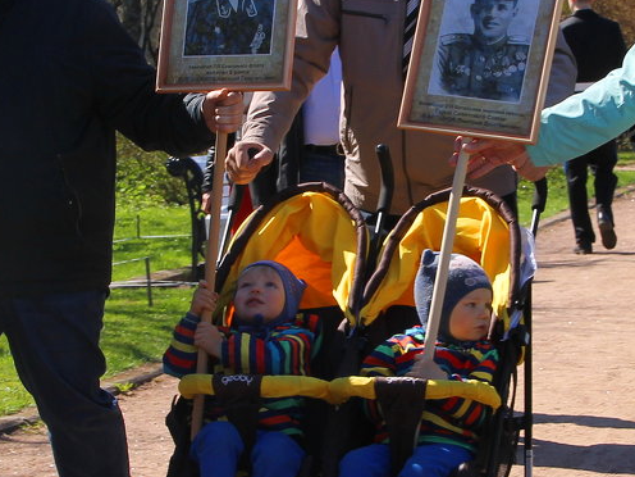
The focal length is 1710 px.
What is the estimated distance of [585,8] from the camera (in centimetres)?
1308

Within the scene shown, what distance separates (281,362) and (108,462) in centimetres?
66

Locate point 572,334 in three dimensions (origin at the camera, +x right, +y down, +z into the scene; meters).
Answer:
(1.49, 0.56, 9.94)

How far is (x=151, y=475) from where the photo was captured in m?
6.74

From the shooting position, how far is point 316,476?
4.73 metres

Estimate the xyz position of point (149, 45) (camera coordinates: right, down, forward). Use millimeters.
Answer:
(-3461, -3967, 35418)

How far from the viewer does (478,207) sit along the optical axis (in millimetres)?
5243

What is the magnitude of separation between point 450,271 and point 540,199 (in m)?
0.96

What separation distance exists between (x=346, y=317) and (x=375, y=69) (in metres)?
0.84

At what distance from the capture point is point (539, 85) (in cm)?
460

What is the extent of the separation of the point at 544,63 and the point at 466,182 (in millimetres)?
721

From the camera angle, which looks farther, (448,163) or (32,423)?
(32,423)

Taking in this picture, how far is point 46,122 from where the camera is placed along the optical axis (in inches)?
193

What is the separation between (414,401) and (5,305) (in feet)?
4.03

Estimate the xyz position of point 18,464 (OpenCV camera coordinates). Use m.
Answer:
(-1.20, 0.91, 6.96)

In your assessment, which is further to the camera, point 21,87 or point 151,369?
point 151,369

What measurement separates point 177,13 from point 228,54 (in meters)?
0.20

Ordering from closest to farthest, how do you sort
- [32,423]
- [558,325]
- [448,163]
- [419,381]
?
[419,381] → [448,163] → [32,423] → [558,325]

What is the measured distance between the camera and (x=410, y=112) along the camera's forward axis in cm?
471

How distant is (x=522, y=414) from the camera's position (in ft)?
16.1

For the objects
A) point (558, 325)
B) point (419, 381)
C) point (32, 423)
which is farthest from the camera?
point (558, 325)

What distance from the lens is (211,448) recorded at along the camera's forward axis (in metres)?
4.64
